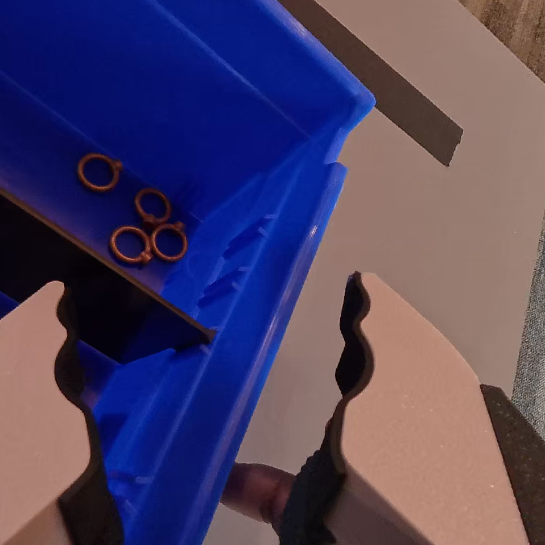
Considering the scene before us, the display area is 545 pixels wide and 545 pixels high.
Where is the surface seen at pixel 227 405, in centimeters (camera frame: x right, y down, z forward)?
(-1.2, 3.3, 10.9)

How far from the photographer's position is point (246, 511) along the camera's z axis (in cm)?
14.0

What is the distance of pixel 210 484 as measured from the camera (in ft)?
0.320

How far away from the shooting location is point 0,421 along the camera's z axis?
0.072 metres

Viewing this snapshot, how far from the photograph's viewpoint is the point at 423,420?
82mm

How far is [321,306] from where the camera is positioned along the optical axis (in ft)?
0.831

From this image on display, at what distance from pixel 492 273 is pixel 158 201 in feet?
0.802

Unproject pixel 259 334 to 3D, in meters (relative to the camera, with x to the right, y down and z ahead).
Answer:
(-0.004, 0.017, 0.118)

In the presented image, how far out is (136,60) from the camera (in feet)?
0.584

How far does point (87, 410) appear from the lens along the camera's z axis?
0.247 ft

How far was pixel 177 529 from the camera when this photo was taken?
0.304ft

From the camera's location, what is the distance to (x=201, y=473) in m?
0.099

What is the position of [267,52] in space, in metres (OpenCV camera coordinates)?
(-0.004, -0.074, 0.166)
